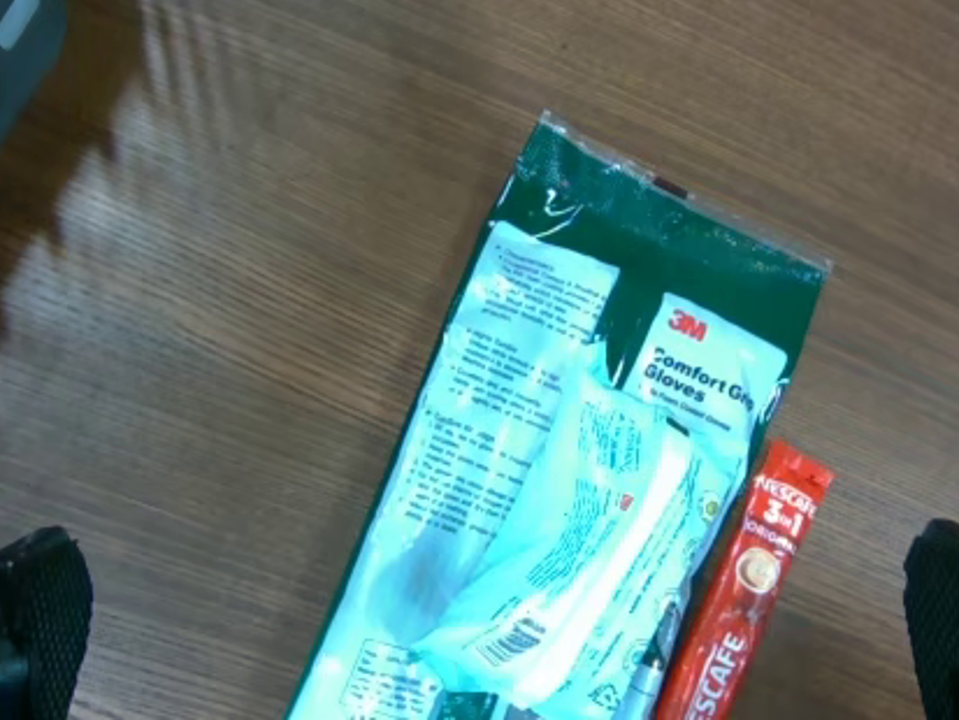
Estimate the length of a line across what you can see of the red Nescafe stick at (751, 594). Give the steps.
Real span: about 2.7 cm
Opposite edges: (715, 579), (775, 605)
Span in the image = sqrt((775 - 715)^2 + (605 - 579)^2) = 65 px
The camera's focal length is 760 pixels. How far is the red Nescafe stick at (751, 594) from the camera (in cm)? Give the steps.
Depth = focal length * real span / span in the image = 760 * 2.7 / 65 = 31.6 cm
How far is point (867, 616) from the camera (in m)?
0.313
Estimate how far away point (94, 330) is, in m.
0.269
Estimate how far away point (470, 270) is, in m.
0.288
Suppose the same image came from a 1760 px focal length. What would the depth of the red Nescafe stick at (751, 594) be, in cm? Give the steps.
Depth = focal length * real span / span in the image = 1760 * 2.7 / 65 = 73.1 cm
